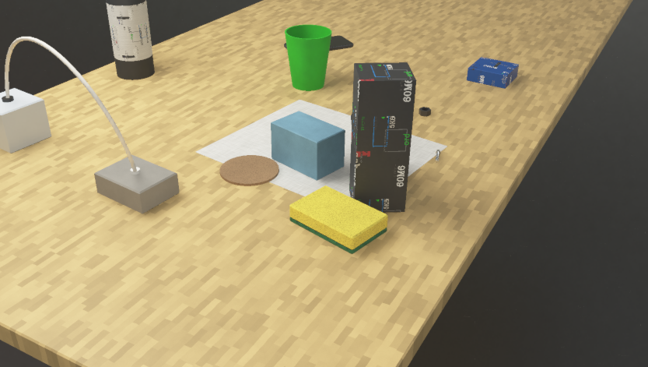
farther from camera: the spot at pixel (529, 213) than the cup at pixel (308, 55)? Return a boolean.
true

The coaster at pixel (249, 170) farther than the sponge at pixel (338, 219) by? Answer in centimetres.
It's 15.6 centimeters farther away.

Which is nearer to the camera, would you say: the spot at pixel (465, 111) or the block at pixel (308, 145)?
It looks like the block at pixel (308, 145) is nearer.

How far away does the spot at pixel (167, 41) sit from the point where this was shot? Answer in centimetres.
Maybe 156.9 centimeters.

